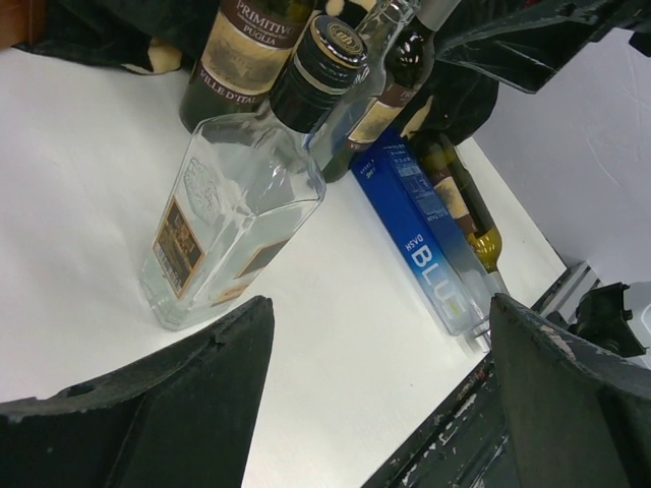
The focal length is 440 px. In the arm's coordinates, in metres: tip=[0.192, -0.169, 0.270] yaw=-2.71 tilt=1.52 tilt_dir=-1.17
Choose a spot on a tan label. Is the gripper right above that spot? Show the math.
Tan label: at (398, 96)
Going straight down, the gripper lands at: (192, 444)
Gap right in the picture ≈ 0.085 m
Gap up in the picture ≈ 0.302 m
Picture right, in the arm's axes = (cos(yaw), sin(yaw)) = (cos(-2.71), sin(-2.71)) = (-0.908, -0.418)
Picture up, in the arm's axes = (-sin(yaw), cos(yaw)) = (0.418, -0.908)
Move = gap right × picture right + gap up × picture up = 0.085 × (-0.908, -0.418) + 0.302 × (0.418, -0.908) = (0.049, -0.310) m
Target = tip + move = (0.192, -0.169) + (0.049, -0.310) = (0.241, -0.479) m
Distance to move = √(0.049² + (-0.310)²) = 0.314 m
Lined up (within 0.02 m)? 0.314 ≥ 0.02, so no
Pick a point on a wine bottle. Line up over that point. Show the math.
Wine bottle: at (256, 29)
Going straight down, the gripper lands at: (192, 444)
Gap right in the picture ≈ -0.056 m, after correcting for the viewing angle (in raw pixels, the point is right of the landing spot)
Gap up in the picture ≈ 0.289 m
Picture right, in the arm's axes = (cos(yaw), sin(yaw)) = (cos(-2.71), sin(-2.71)) = (-0.908, -0.418)
Picture up, in the arm's axes = (-sin(yaw), cos(yaw)) = (0.418, -0.908)
Move = gap right × picture right + gap up × picture up = -0.056 × (-0.908, -0.418) + 0.289 × (0.418, -0.908) = (0.172, -0.239) m
Target = tip + move = (0.192, -0.169) + (0.172, -0.239) = (0.364, -0.408) m
Distance to move = √(0.172² + (-0.239)²) = 0.294 m
Lined up before moving (within 0.02 m)? 0.294 ≥ 0.02, so no
